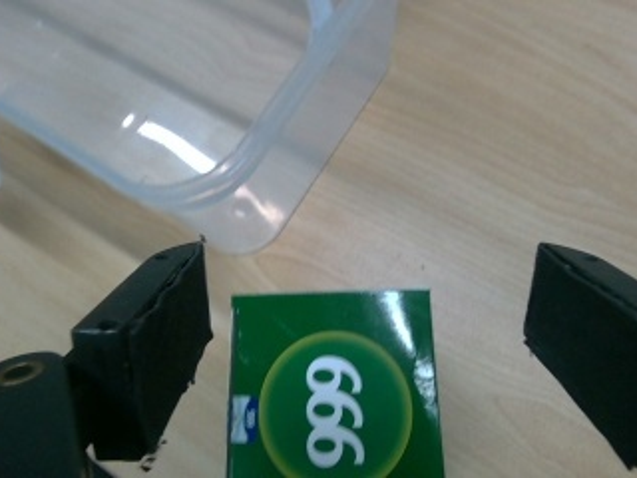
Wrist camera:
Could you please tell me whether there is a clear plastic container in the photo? Yes, there is a clear plastic container in the photo.
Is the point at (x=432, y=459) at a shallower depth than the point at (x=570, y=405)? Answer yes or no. Yes.
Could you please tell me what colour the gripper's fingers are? The gripper's fingers are black.
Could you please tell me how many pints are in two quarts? Four pints
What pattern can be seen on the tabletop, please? A light wood grain
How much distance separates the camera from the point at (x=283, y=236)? 25.3 cm.
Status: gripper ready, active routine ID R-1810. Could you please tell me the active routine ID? The active routine ID is R-1810.
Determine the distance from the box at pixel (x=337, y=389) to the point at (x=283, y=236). 12.0 cm.
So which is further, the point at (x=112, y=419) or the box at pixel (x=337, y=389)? The box at pixel (x=337, y=389).
